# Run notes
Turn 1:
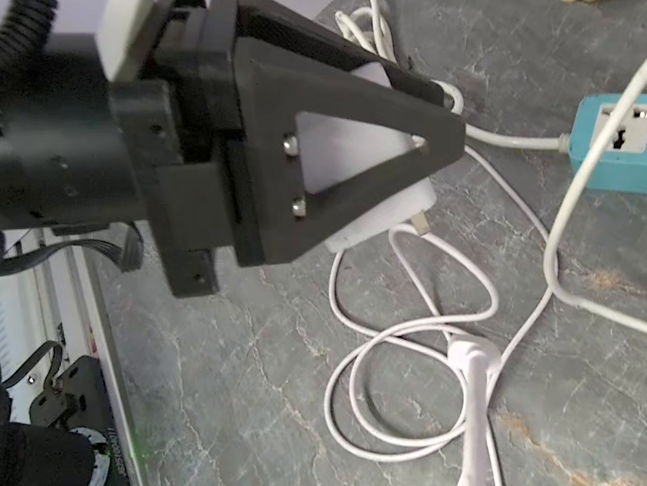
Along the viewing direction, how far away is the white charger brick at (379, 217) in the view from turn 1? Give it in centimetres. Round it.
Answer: approximately 20 centimetres
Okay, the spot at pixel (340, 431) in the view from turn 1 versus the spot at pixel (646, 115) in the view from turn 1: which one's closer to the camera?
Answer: the spot at pixel (646, 115) in the view from turn 1
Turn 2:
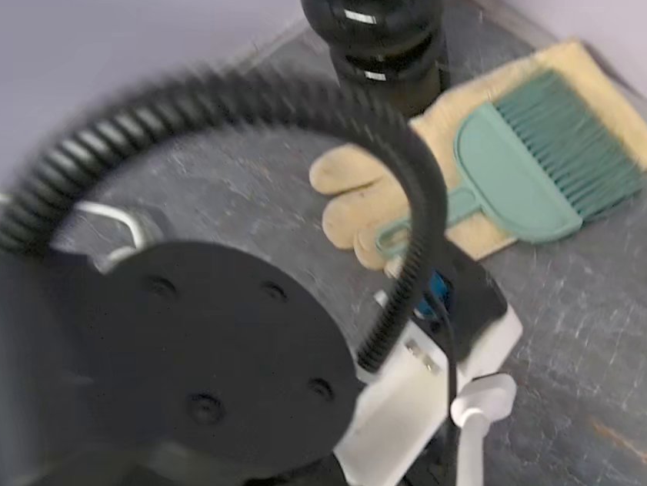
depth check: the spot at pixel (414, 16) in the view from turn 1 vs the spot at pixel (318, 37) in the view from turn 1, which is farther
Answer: the spot at pixel (414, 16) in the view from turn 1
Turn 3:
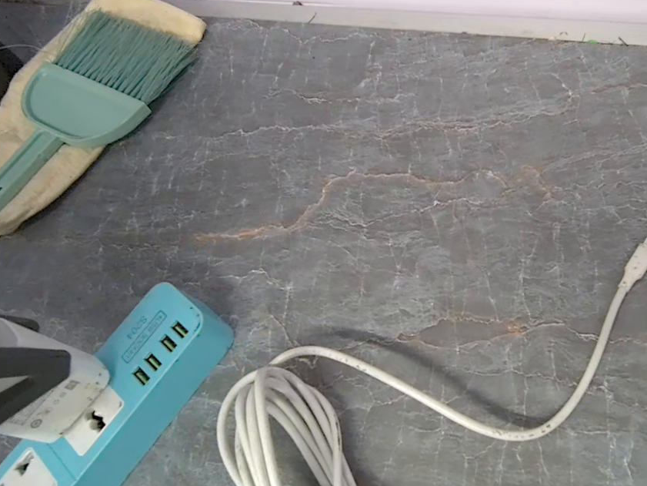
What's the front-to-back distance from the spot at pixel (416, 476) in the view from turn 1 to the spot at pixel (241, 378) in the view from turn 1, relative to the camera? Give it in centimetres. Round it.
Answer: approximately 11 centimetres
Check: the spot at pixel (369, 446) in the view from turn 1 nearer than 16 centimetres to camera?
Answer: no
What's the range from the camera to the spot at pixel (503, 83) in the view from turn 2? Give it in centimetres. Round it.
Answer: approximately 40 centimetres
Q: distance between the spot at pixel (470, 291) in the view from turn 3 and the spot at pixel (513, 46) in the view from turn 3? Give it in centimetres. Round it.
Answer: approximately 18 centimetres
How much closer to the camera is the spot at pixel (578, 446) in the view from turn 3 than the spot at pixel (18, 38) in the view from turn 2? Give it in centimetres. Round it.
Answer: 21 centimetres
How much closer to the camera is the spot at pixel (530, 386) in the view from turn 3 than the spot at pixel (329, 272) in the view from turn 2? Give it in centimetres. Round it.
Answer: 12 centimetres
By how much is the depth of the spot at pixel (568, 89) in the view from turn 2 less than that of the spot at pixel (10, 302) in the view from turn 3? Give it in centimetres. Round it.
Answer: 7 centimetres
